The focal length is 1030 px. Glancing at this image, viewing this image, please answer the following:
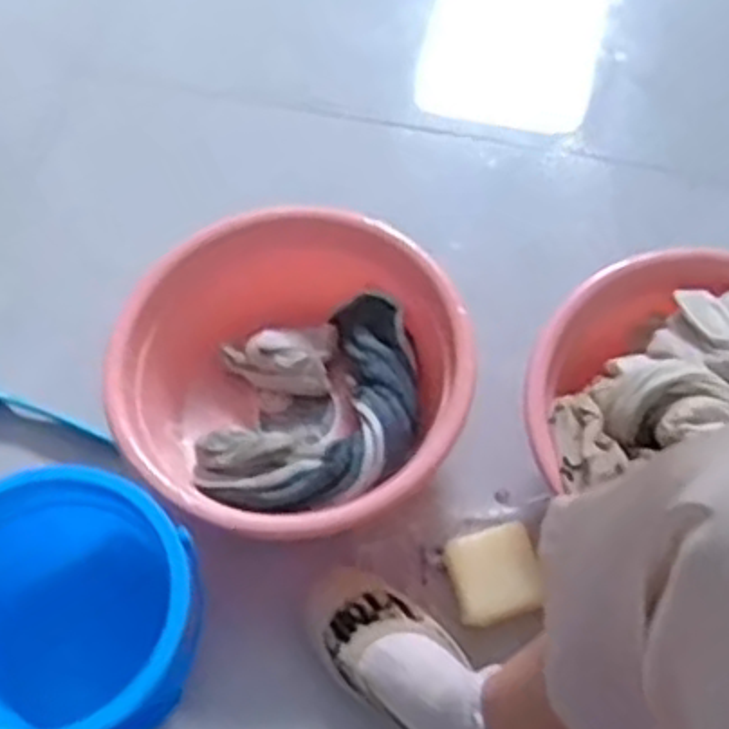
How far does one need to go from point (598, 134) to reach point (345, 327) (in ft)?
1.41

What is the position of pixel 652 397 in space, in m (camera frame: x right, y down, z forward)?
(0.234, 0.027, 0.818)

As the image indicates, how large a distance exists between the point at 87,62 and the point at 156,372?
0.96 metres

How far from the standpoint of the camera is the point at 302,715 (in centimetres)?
83.1

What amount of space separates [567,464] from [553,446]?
0.072 feet

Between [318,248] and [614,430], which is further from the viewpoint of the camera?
[318,248]

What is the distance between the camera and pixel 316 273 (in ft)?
3.17

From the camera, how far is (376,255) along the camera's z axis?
94.9 cm

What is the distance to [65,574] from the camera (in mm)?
817

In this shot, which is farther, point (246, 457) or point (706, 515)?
point (246, 457)

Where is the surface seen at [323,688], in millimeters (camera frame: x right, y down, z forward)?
(-32, 267, 836)

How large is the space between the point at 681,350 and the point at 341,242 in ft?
1.05

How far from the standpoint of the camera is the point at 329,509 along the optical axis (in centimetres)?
84.3

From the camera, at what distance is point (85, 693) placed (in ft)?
2.69

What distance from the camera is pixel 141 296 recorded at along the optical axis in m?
0.93

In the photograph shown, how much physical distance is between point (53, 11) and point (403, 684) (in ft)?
4.97

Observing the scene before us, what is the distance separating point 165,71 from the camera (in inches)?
62.95

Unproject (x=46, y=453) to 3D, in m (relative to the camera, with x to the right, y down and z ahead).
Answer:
(-0.291, 0.083, 0.958)

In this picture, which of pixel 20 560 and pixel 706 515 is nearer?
pixel 706 515

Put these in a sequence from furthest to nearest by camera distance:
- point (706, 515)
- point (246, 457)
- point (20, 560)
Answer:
1. point (246, 457)
2. point (20, 560)
3. point (706, 515)

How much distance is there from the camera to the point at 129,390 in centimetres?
89.6

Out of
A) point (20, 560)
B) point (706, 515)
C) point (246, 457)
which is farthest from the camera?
point (246, 457)

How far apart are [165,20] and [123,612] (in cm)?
116.6
